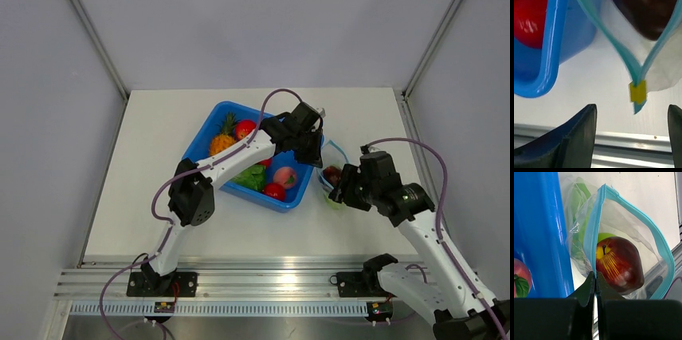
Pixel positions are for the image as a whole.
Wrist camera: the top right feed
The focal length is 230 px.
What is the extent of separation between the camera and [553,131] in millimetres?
102

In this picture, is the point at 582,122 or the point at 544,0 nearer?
the point at 582,122

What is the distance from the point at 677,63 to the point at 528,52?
191 millimetres

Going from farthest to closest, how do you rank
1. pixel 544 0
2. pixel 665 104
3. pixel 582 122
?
pixel 665 104 → pixel 544 0 → pixel 582 122

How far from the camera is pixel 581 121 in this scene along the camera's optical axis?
0.370 feet

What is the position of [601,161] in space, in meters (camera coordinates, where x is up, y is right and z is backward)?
(-0.131, 0.007, -0.398)

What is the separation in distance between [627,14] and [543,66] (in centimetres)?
10.1

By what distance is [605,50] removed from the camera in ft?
1.09

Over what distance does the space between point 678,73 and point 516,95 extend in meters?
0.31

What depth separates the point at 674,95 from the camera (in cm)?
29.9

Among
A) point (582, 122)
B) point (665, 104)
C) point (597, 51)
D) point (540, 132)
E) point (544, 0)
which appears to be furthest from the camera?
point (540, 132)

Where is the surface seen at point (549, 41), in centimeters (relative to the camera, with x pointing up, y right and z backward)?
(3.9, -4.3, -21.8)

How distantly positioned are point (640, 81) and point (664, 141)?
20.8 centimetres

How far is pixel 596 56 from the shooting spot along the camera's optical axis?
34.4 cm

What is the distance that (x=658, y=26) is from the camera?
0.16 meters

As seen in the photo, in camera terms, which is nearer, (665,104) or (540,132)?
(665,104)

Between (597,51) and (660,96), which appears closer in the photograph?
(660,96)

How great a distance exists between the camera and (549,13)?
0.21m

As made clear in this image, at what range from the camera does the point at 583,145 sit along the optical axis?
11.1cm

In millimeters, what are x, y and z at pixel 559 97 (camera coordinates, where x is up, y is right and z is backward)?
(-23, -64, -404)

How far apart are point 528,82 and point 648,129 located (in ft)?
0.59

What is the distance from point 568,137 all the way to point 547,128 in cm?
36.2

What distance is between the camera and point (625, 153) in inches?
14.58
